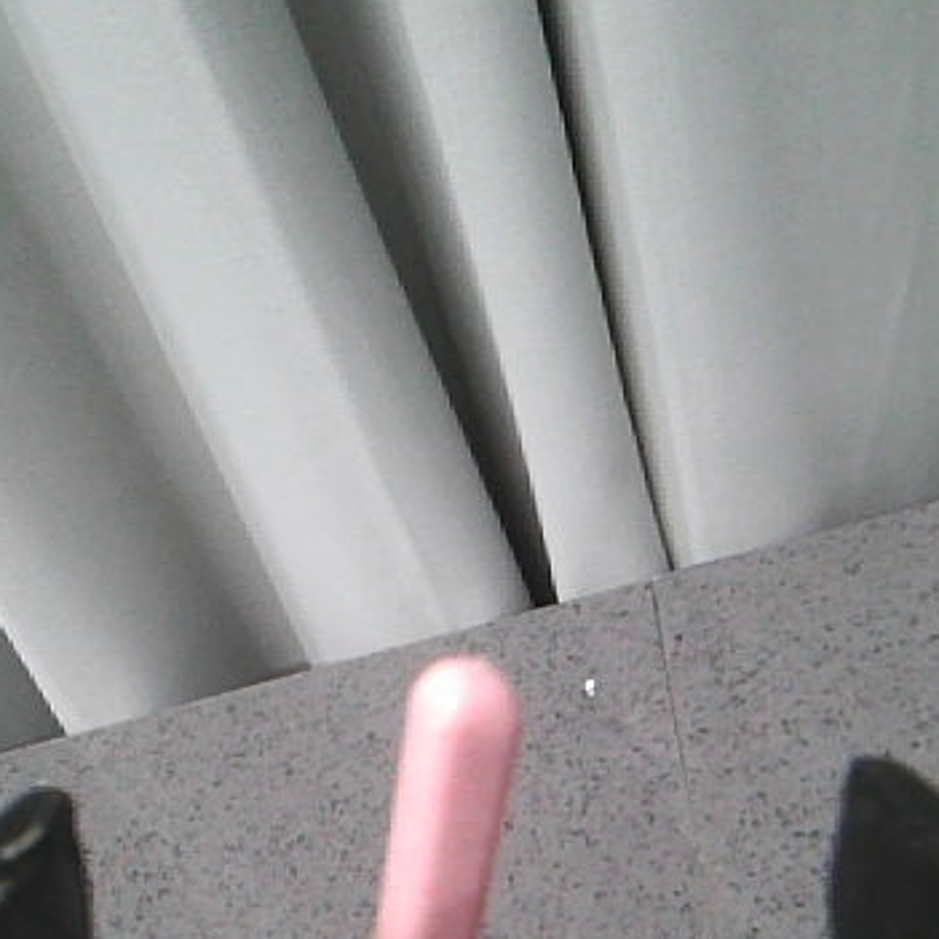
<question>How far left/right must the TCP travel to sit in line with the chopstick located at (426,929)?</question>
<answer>left by 0.5 centimetres</answer>
